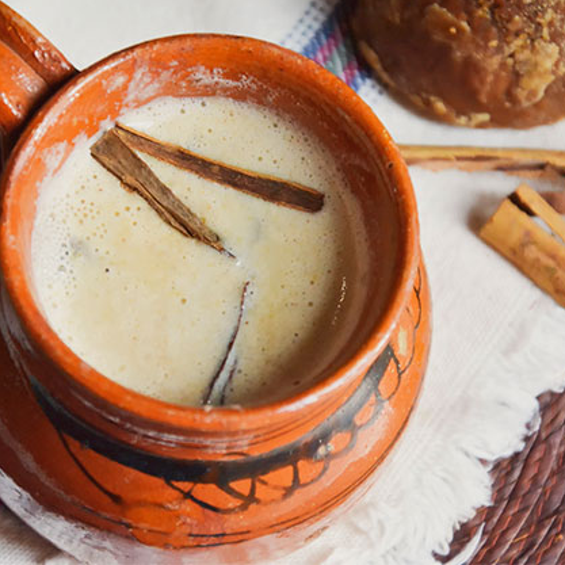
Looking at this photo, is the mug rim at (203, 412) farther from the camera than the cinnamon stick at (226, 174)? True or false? False
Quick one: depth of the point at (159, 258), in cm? I'd say 31.6 cm.
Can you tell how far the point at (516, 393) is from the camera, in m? It's roughly 0.403 m from the lens.
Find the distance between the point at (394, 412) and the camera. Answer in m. Close to 0.321 m.
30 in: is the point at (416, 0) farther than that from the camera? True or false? False
